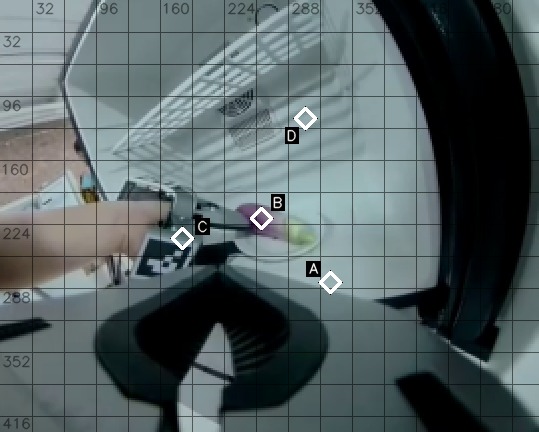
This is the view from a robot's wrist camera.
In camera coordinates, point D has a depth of 29.7 cm.
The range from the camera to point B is 28.7 cm.
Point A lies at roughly 20.4 cm from the camera.
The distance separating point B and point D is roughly 18.2 cm.
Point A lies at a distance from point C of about 16.1 cm.
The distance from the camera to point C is 19.1 cm.
